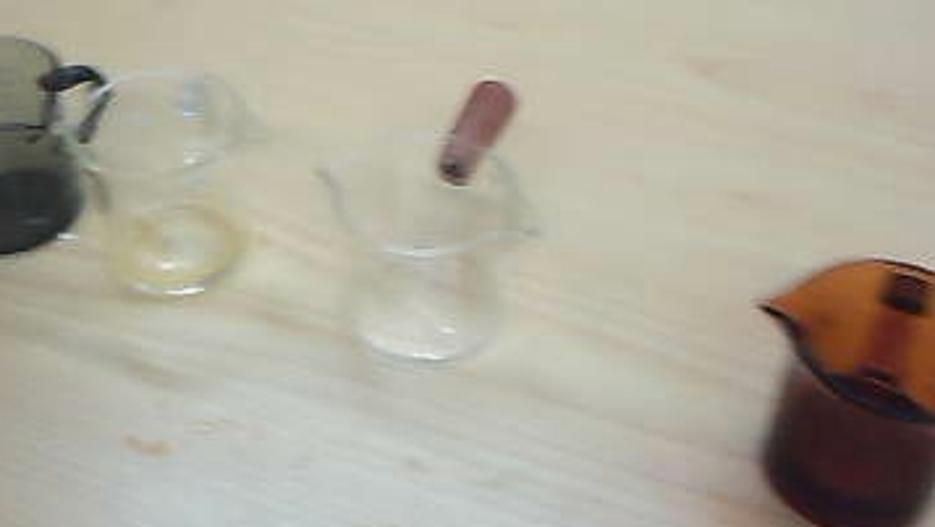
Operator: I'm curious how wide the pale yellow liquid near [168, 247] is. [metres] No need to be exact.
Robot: Just about 0.05 metres.
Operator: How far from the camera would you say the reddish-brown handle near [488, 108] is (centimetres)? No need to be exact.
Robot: I'd say 44 centimetres.
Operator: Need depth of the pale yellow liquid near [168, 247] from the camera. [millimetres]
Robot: 448 millimetres or so.
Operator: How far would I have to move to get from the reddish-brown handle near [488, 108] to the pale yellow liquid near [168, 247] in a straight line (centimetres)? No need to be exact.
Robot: Straight line: 13 centimetres.
